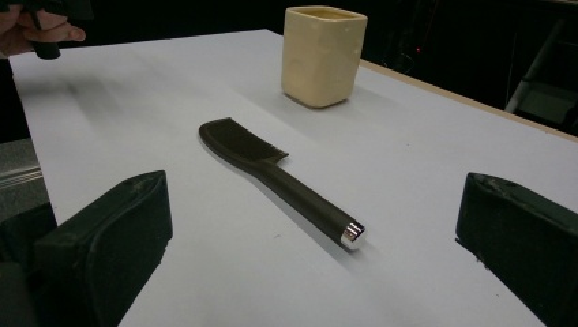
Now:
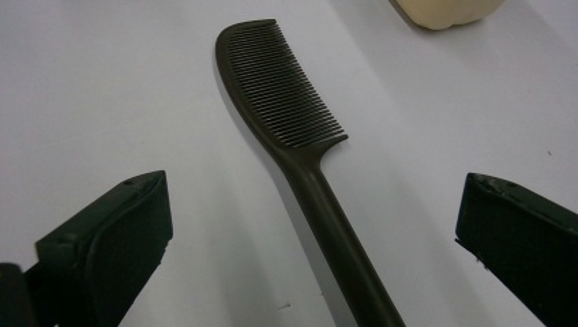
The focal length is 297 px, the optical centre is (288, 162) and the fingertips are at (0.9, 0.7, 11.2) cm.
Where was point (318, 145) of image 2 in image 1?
[272, 157]
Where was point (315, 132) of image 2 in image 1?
[268, 153]
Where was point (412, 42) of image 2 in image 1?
[312, 115]
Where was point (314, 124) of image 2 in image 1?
[266, 150]
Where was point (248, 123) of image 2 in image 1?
[229, 159]
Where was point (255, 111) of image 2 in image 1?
[230, 149]
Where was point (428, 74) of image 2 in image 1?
[327, 125]
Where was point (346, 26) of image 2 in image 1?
[272, 113]
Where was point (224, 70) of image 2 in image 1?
[206, 139]
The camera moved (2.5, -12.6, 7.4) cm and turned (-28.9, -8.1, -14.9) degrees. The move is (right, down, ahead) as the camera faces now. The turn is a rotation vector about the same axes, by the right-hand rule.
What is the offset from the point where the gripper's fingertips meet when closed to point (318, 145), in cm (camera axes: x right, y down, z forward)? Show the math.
Same point in image 1: (272, 157)
Lens distortion: small
Corrected for the turn = (272, 157) rotated by (28.9, 8.1, 14.9) degrees = (339, -6)
Shift in y = -6 - 145 = -151 px
Pixels from centre = -6 - 162 = -168 px
Depth = (focal length · move down - pixels from centre · move ahead) / shift = (297 · (-12.6) - (-168) · 7.4) / (-151) = (-3742.2 - (-1243.2)) / (-151) = -2499 / (-151) = 16.5 cm
Right of the camera = (x - centre x) · depth / focal length = (318 - 288) · 16.5 / 297 = 1.7 cm
Down from the camera = (y - centre y) · depth / focal length = (145 - 162) · 16.5 / 297 = -0.9 cm
From the fingertips = (right, down, depth) - fingertips = (1.7, -0.9, 16.5) - (0.9, 0.7, 11.2) = (0.8, -1.6, 5.3) cm
Would the fingertips close on that exact spot? no
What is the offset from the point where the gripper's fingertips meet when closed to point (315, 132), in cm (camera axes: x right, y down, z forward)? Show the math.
Same point in image 1: (268, 153)
Lens distortion: small
Corrected for the turn = (268, 153) rotated by (28.9, 8.1, 14.9) degrees = (336, -12)
Shift in y = -12 - 132 = -144 px
Pixels from centre = -12 - 162 = -174 px
Depth = (focal length · move down - pixels from centre · move ahead) / shift = (297 · (-12.6) - (-174) · 7.4) / (-144) = (-3742.2 - (-1287.6)) / (-144) = -2454.6 / (-144) = 17.0 cm
Right of the camera = (x - centre x) · depth / focal length = (315 - 288) · 17.0 / 297 = 1.5 cm
Down from the camera = (y - centre y) · depth / focal length = (132 - 162) · 17.0 / 297 = -1.7 cm
From the fingertips = (right, down, depth) - fingertips = (1.5, -1.7, 17.0) - (0.9, 0.7, 11.2) = (0.6, -2.4, 5.8) cm
Would the fingertips close on that exact spot? no
